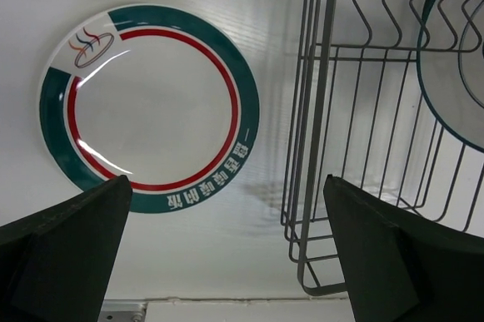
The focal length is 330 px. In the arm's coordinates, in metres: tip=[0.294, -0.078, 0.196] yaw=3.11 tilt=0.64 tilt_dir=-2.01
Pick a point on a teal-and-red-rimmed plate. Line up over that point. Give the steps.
Teal-and-red-rimmed plate: at (149, 100)
Where the gripper would land: (177, 109)
Offset right in the image ≈ -0.027 m
Offset up in the image ≈ 0.010 m
Image right, in the arm's axes = (cos(yaw), sin(yaw)) = (cos(3.11), sin(3.11)) = (-1.000, 0.032)
Image up, in the arm's axes = (-sin(yaw), cos(yaw)) = (-0.032, -1.000)
Move = offset right · image right + offset up · image up = -0.027 · (-1.000, 0.032) + 0.010 · (-0.032, -1.000) = (0.027, -0.011) m
Goal = tip + move = (0.294, -0.078) + (0.027, -0.011) = (0.321, -0.089) m
Length of the move = √(0.027² + (-0.011)²) = 0.029 m
Lined up to begin with (within 0.02 m)? 0.029 ≥ 0.02, so no
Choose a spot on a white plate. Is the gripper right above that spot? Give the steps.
White plate: at (462, 85)
Where the gripper would land: (177, 109)
Offset right in the image ≈ 0.252 m
Offset up in the image ≈ 0.025 m
Image right, in the arm's axes = (cos(yaw), sin(yaw)) = (cos(3.11), sin(3.11)) = (-1.000, 0.032)
Image up, in the arm's axes = (-sin(yaw), cos(yaw)) = (-0.032, -1.000)
Move = offset right · image right + offset up · image up = 0.252 · (-1.000, 0.032) + 0.025 · (-0.032, -1.000) = (-0.253, -0.017) m
Goal = tip + move = (0.294, -0.078) + (-0.253, -0.017) = (0.041, -0.095) m
Length of the move = √((-0.253)² + (-0.017)²) = 0.254 m
Lined up (within 0.02 m)? 0.254 ≥ 0.02, so no
